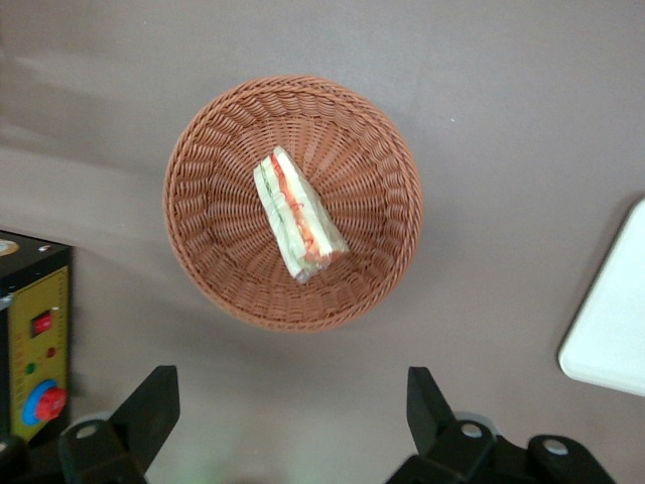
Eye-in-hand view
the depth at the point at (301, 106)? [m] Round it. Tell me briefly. I'd estimate 0.43m.
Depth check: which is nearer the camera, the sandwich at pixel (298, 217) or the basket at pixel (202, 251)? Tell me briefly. Pretty sure it's the sandwich.
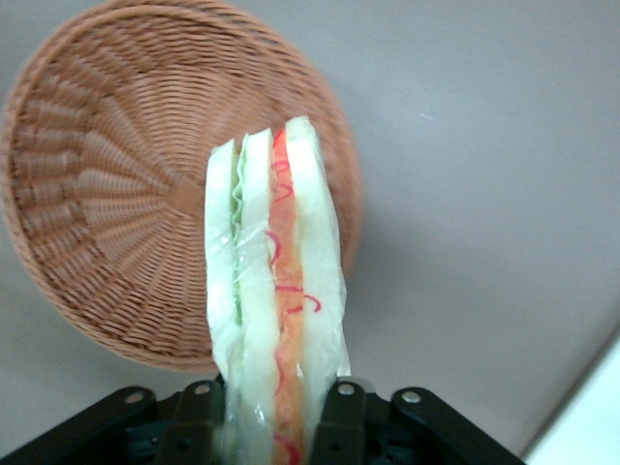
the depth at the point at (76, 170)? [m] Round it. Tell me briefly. I'd estimate 0.34m.
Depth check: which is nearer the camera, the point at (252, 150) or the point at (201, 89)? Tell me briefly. Pretty sure it's the point at (252, 150).
